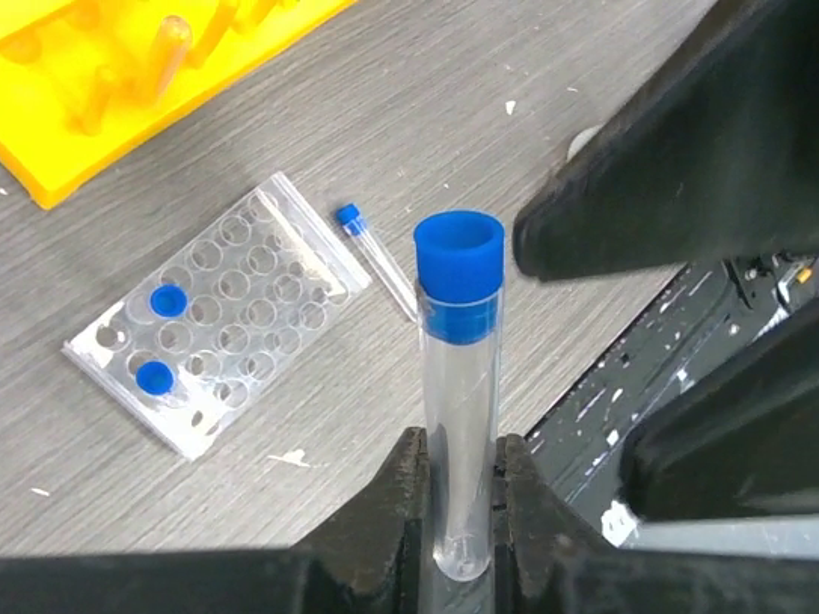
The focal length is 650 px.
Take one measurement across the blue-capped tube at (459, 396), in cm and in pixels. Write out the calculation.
True size ≈ 1.2 cm
Edge pixels: (424, 396), (496, 396)
Size in the image = 496 - 424 = 72 px
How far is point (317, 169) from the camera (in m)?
0.38
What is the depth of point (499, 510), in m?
0.10
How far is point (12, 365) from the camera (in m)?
0.29
